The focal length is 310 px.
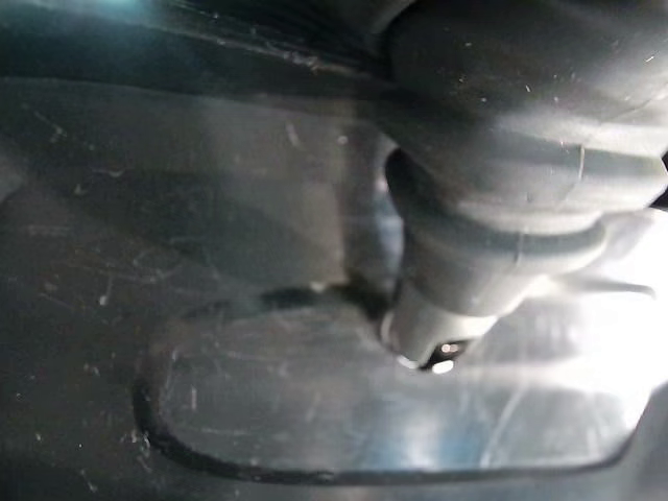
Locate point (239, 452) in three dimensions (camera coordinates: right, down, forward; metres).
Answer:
(-0.036, 0.067, 0.111)

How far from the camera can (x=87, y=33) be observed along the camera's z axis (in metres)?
0.069

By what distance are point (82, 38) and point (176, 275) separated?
0.194 ft

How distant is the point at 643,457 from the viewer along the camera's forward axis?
14.7 cm

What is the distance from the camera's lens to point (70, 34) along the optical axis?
69 mm

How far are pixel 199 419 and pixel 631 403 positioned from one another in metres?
0.184

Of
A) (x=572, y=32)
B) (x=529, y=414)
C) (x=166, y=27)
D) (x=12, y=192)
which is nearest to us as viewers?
(x=572, y=32)

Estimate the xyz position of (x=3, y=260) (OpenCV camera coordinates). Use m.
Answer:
(-0.099, 0.000, 0.091)

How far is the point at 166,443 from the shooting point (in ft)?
0.354

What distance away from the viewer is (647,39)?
1.65 inches

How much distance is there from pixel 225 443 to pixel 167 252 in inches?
2.73

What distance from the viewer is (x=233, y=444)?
0.362 ft

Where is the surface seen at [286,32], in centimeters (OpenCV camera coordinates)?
(-1.1, -4.5, 6.3)

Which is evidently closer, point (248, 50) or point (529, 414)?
point (248, 50)

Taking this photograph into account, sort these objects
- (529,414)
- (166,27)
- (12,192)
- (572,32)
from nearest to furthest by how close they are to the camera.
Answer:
(572,32), (166,27), (12,192), (529,414)

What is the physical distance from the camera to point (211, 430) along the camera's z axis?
10.9 centimetres

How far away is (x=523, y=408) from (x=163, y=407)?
137 mm

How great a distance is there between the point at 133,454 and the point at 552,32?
15.2 centimetres

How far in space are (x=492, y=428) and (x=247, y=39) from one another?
153 millimetres

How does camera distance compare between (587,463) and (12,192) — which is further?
(587,463)

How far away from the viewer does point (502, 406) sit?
12.8 centimetres

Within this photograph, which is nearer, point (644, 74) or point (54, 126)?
point (644, 74)

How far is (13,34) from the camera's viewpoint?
0.222ft
